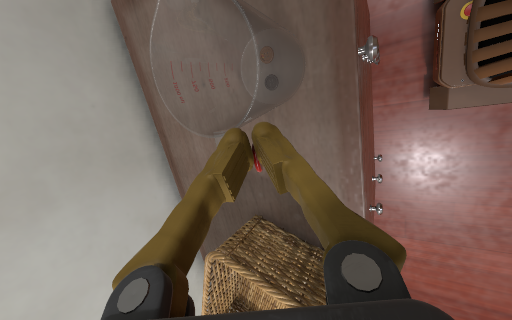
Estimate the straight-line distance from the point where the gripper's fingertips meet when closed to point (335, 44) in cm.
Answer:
18.8

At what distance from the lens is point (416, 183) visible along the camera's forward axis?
1.022m

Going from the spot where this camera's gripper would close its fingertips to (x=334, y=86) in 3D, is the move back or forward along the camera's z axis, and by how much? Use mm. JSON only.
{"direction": "forward", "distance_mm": 120}

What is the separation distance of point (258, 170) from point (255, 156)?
11 mm

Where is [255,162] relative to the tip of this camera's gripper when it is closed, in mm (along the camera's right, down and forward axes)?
(2, 13, -1)

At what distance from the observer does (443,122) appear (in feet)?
2.911

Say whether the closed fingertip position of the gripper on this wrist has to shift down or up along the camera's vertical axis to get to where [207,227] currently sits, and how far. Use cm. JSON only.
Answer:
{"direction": "down", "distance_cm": 4.3}

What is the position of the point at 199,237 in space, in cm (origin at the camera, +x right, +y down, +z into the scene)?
(-2.5, 3.4, 8.9)

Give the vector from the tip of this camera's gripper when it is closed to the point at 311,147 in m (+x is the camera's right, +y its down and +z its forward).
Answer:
(0.084, -0.007, 0.164)

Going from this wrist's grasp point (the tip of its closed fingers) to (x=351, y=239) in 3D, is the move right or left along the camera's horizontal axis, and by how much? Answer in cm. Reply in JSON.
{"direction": "right", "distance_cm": 3.1}

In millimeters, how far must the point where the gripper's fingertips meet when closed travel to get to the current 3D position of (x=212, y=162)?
35

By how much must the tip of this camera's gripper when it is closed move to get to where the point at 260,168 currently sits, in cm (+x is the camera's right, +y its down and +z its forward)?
(0.5, 1.7, 0.3)

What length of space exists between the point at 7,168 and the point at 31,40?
19.9 cm

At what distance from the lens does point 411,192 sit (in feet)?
3.437

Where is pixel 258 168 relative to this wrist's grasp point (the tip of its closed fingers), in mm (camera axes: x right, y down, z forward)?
(4, 17, 2)

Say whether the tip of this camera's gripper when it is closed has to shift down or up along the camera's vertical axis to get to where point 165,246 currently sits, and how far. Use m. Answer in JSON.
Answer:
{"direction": "down", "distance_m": 0.043}

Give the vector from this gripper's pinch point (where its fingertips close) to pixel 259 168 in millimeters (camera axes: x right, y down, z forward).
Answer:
(4, 17, 2)

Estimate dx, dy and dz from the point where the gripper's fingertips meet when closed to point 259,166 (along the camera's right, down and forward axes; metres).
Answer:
(0.004, 0.016, 0.001)

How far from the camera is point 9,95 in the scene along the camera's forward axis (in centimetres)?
29.5
